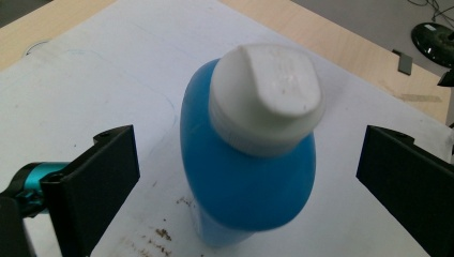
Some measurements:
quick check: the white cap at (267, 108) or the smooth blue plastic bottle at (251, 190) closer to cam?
the white cap
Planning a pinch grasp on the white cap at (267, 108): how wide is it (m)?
0.029 m
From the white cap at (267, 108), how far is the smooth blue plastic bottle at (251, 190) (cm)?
3.1 cm
